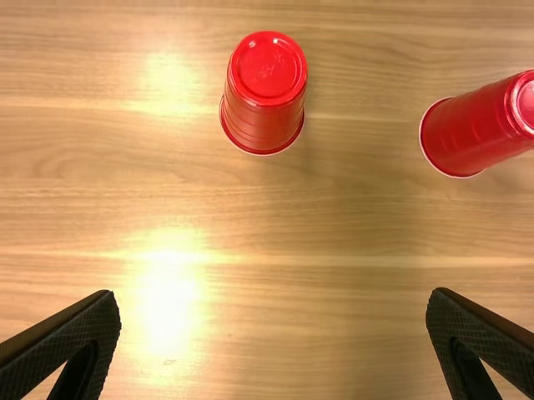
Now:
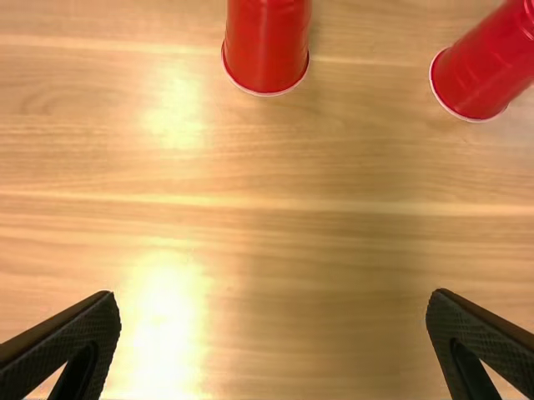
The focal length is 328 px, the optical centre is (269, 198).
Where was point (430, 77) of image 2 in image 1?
[419, 134]
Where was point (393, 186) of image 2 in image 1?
[378, 241]
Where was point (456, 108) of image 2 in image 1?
[441, 166]
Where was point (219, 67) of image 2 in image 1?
[218, 127]
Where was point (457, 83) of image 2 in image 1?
[444, 147]
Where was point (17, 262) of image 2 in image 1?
[45, 315]
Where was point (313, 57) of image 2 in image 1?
[308, 115]
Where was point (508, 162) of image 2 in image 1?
[486, 216]
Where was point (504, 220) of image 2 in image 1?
[477, 271]
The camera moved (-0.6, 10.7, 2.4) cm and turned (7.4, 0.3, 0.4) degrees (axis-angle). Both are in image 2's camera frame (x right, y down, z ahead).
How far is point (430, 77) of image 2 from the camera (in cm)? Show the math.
Same point in image 1: (419, 134)
Lens distortion: small
With the camera's turn undone = (419, 134) rotated by (-7.4, -0.3, -0.4) degrees = (414, 176)
Parallax in y = 176 - 77 = 99 px
Pixels from centre = 176 - 198 = -22 px
Depth = (focal length · move down - pixels from centre · move ahead) / parallax = (328 · 10.7 - (-22) · 2.4) / 99 = (3509.6 - (-52.8)) / 99 = 3562.4 / 99 = 36.0 cm
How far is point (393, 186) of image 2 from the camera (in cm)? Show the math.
Same point in image 1: (378, 241)
Lens distortion: small
With the camera's turn undone = (378, 241) rotated by (-7.4, -0.3, -0.4) degrees = (379, 284)
Parallax in y = 284 - 186 = 98 px
Pixels from centre = 284 - 198 = 86 px
Depth = (focal length · move down - pixels from centre · move ahead) / parallax = (328 · 10.7 - 86 · 2.4) / 98 = (3509.6 - 206.4) / 98 = 3303.2 / 98 = 33.7 cm
